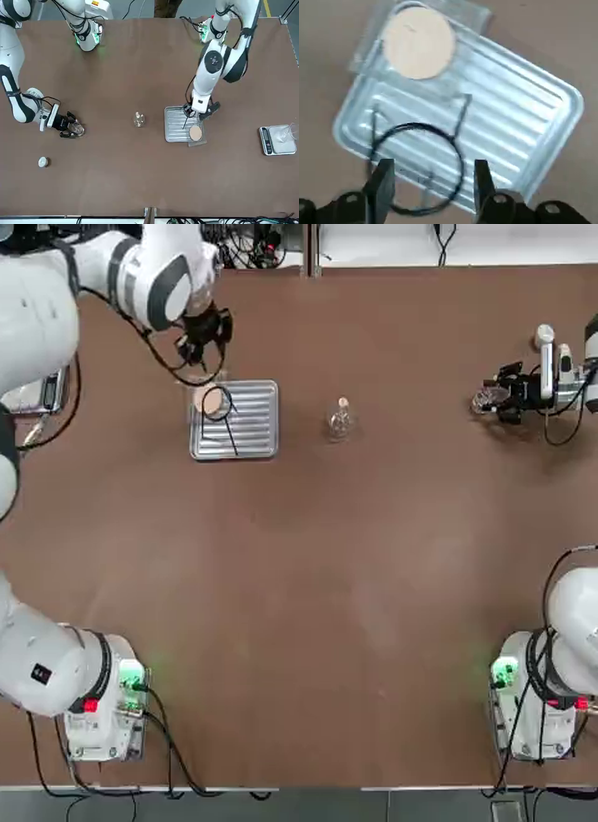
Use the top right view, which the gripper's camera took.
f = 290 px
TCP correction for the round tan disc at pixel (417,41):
left by 33 mm and up by 71 mm
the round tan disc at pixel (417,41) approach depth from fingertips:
189 mm
